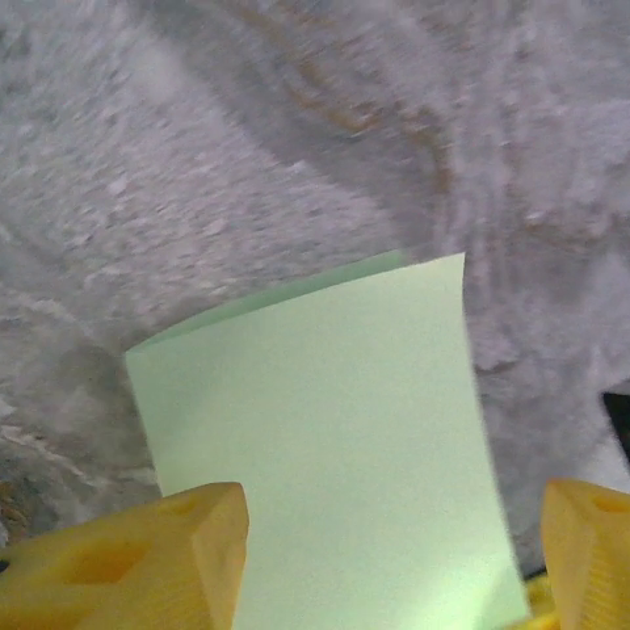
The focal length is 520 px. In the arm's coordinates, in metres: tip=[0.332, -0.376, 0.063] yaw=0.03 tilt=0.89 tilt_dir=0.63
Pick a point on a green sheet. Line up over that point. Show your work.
Green sheet: at (320, 393)
Going straight down, the gripper lands at: (249, 459)
Offset right in the image ≈ 0.019 m
Offset up in the image ≈ 0.015 m
Image right, in the arm's axes = (cos(yaw), sin(yaw)) = (cos(0.03), sin(0.03)) = (1.000, 0.030)
Image up, in the arm's axes = (-sin(yaw), cos(yaw)) = (-0.030, 1.000)
Move = offset right · image right + offset up · image up = 0.019 · (1.000, 0.030) + 0.015 · (-0.030, 1.000) = (0.019, 0.016) m
Goal = tip + move = (0.332, -0.376) + (0.019, 0.016) = (0.351, -0.360) m
Length of the move = √(0.019² + 0.016²) = 0.025 m
Lined up before the move (within 0.02 m)? 0.025 ≥ 0.02, so no
